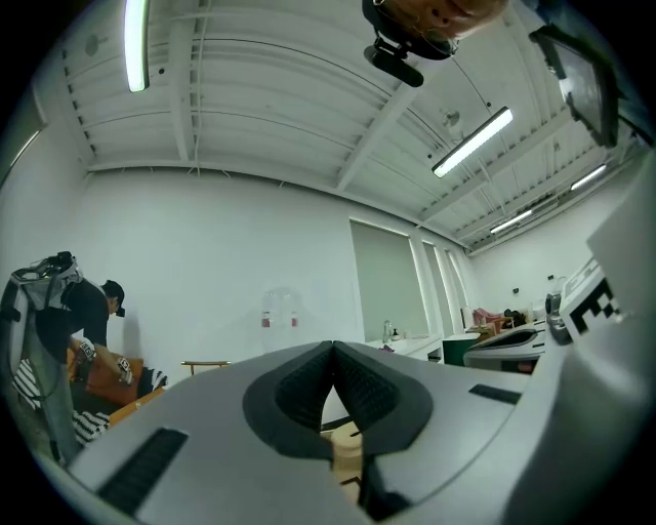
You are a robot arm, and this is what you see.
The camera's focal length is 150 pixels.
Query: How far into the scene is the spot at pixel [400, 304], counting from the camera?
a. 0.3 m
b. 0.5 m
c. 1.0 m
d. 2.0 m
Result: d
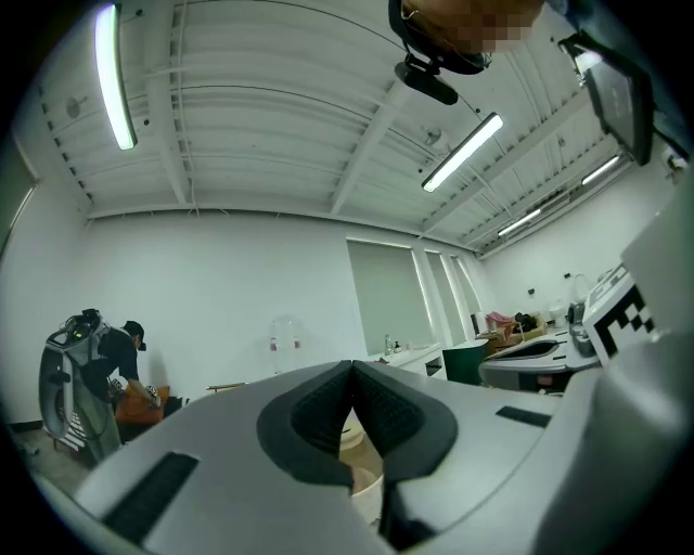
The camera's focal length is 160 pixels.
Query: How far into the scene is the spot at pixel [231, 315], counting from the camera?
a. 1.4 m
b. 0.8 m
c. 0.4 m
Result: a
